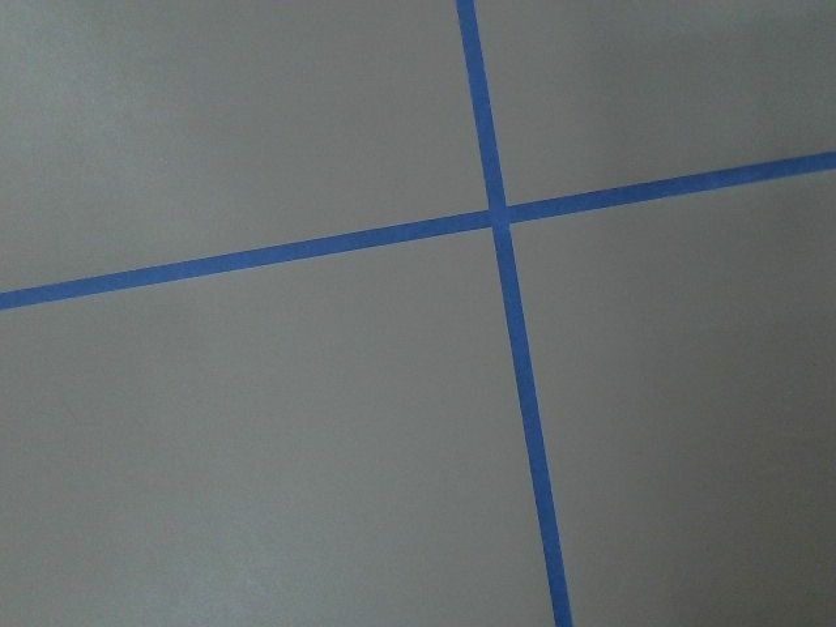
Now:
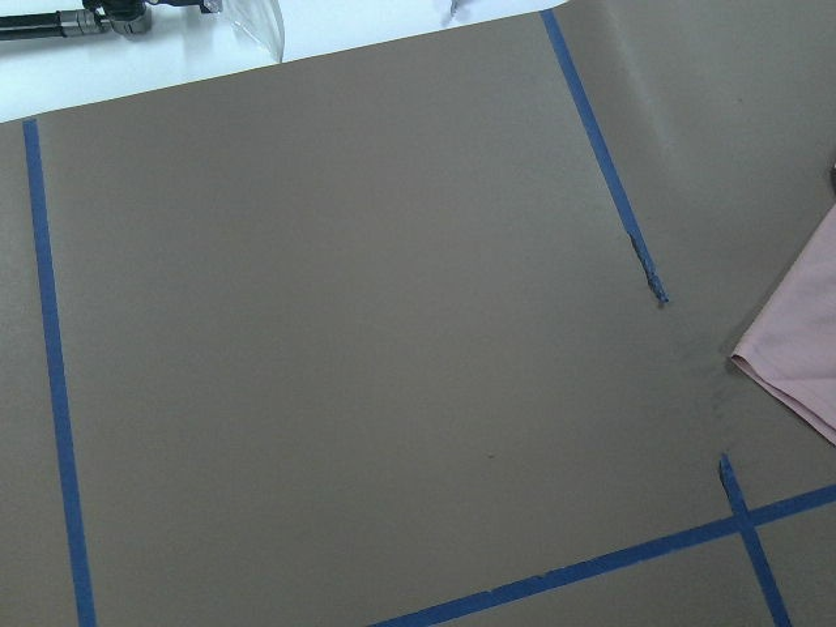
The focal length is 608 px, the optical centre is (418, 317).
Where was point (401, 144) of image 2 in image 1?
out of view
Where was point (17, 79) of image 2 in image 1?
out of view
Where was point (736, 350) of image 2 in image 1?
out of view
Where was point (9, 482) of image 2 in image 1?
out of view
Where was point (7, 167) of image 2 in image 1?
out of view
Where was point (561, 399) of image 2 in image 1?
out of view
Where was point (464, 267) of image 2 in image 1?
out of view
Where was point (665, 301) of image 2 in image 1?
out of view
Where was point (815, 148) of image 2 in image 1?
out of view
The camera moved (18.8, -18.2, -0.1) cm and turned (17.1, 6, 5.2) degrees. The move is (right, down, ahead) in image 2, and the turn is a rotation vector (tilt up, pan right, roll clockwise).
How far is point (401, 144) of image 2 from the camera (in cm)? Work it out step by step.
Match in image 1: out of view, so can't triangulate
Estimated depth: about 44.8 cm
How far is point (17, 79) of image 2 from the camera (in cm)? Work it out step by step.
Match in image 1: out of view, so can't triangulate
Estimated depth: about 55.0 cm
